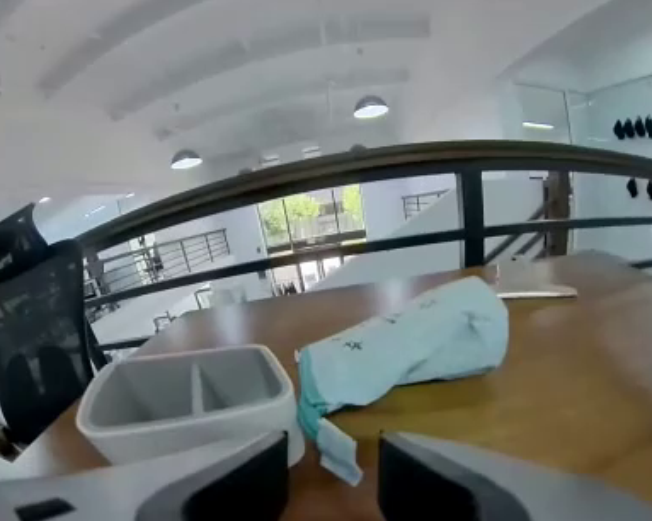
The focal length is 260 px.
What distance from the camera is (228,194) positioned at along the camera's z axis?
63.6 cm

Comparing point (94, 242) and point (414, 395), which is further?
point (94, 242)

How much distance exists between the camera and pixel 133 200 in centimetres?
540.2

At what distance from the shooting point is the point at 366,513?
0.10 meters

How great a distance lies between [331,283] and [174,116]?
491.9 centimetres

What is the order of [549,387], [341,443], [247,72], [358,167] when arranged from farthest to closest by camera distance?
[247,72]
[358,167]
[549,387]
[341,443]

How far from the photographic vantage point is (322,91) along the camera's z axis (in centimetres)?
486.9

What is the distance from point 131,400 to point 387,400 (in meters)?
0.21

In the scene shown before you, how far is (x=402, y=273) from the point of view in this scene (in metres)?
2.15

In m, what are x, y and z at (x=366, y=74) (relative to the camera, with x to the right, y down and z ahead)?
(0.756, -3.614, 4.488)

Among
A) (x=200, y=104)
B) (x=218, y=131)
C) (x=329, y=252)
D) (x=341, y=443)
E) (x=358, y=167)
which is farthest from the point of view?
(x=218, y=131)

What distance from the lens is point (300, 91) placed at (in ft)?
15.60

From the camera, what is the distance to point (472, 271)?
477 millimetres

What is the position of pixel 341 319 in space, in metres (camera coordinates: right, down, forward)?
(0.023, 0.088, 0.376)

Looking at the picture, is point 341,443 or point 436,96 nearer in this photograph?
point 341,443

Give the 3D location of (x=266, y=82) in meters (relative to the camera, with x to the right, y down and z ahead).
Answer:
(-1.077, -3.290, 4.304)

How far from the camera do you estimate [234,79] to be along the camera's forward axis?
402.0 cm

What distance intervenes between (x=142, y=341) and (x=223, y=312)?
1.800 ft

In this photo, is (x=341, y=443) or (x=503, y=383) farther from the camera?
(x=503, y=383)

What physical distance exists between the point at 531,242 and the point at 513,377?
101.02 inches

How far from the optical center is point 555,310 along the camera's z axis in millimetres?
268

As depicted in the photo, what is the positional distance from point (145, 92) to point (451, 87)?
498.6 cm
